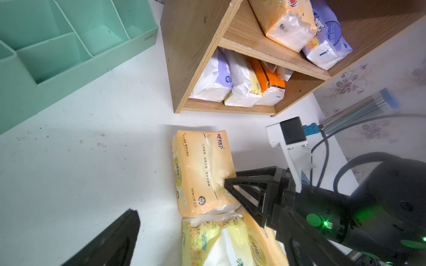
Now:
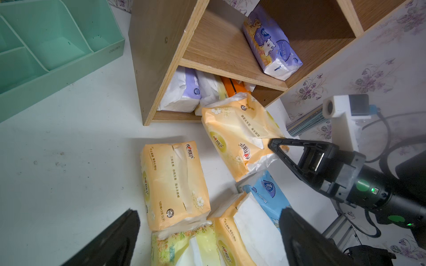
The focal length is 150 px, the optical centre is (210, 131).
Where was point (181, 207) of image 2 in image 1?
[212, 196]
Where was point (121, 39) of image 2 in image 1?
[155, 27]
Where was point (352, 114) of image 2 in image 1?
moved
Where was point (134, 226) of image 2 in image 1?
on the gripper
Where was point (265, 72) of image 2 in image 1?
[308, 57]
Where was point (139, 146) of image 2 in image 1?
[171, 133]
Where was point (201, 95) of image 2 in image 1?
[232, 83]
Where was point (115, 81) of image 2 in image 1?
[148, 69]
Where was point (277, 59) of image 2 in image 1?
[326, 41]
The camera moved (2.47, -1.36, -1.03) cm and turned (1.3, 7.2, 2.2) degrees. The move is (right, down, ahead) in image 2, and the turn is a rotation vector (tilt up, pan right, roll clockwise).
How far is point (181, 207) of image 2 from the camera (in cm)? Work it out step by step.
Same point in image 1: (212, 196)
Lens distortion: small, but non-square pixels can throw off triangulation
Estimated depth ≈ 23.4 cm
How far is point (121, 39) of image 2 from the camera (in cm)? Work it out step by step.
Same point in image 1: (155, 27)
Lens distortion: small, but non-square pixels can throw off triangulation
Estimated depth ≈ 33.3 cm
